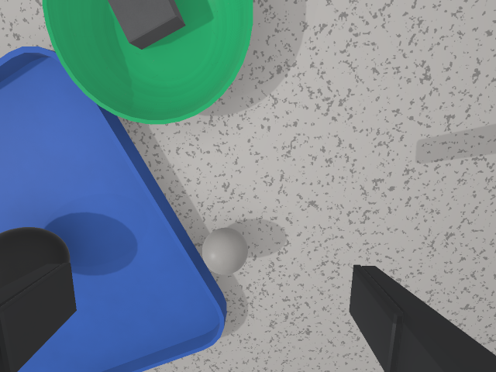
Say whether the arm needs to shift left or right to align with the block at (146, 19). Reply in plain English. Measured against the claw, the block at (146, 19) lies left.
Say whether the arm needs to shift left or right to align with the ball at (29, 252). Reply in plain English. Measured against the claw, the ball at (29, 252) lies left.
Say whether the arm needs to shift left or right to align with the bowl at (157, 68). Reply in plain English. Measured against the claw, the bowl at (157, 68) lies left.
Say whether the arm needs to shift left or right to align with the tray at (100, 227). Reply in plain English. Measured against the claw, the tray at (100, 227) lies left.
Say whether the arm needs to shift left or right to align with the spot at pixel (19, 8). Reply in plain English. Measured against the claw, the spot at pixel (19, 8) lies left.
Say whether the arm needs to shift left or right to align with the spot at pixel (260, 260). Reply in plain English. Measured against the claw, the spot at pixel (260, 260) lies right.
